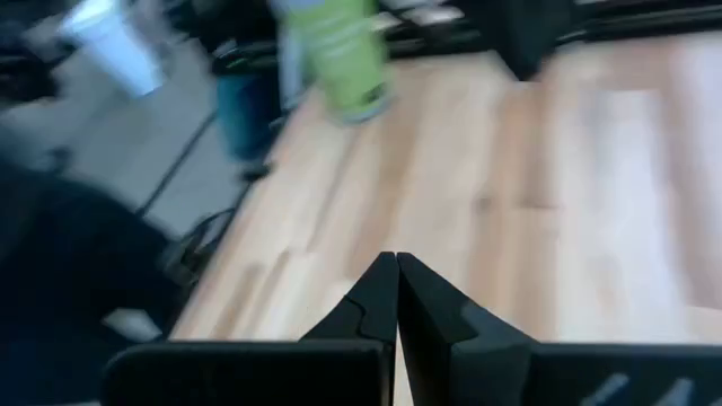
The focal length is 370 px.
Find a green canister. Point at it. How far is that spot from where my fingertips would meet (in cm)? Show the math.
Where the fingertips would meet: pixel (396, 267), depth ≈ 10.9 cm
Green canister: pixel (344, 49), depth ≈ 46.7 cm
Ahead = object depth - fingertip depth = 46.7 - 10.9 = 35.8 cm
Right of the fingertips ≈ -3.2 cm
Down from the fingertips ≈ -21.7 cm
Straight-line distance = sqrt(ahead^2 + right^2 + down^2) = sqrt(35.8^2 + (-3.2)^2 + (-21.7)^2) = 42.0 cm
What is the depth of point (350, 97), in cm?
52.2
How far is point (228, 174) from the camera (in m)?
2.02
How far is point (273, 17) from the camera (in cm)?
72.0
